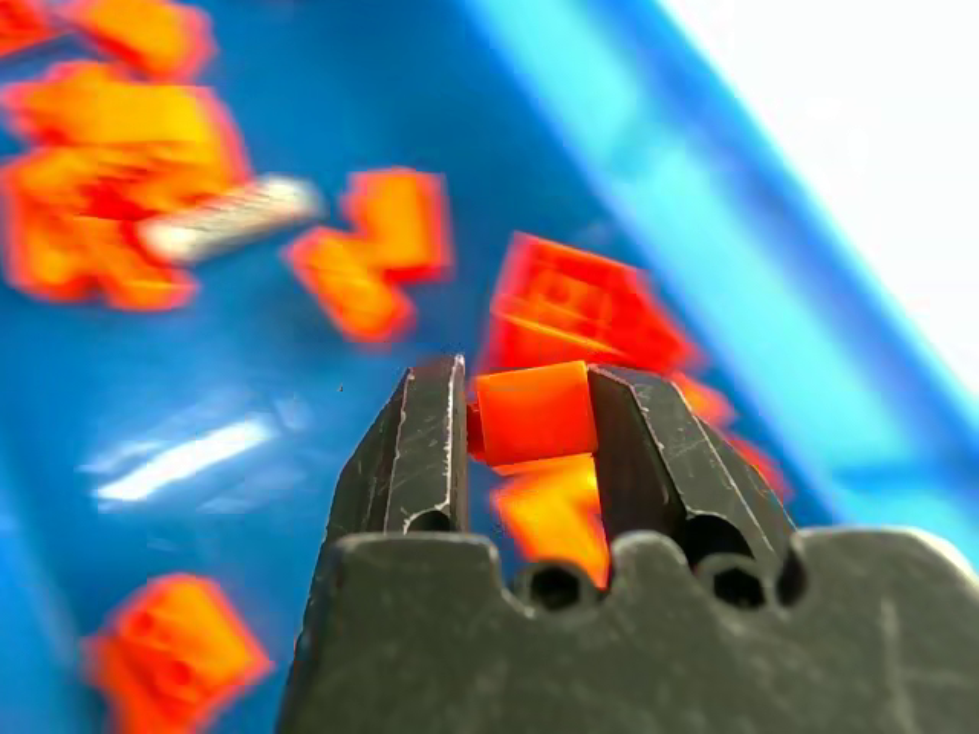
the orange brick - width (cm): 2
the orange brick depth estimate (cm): 10
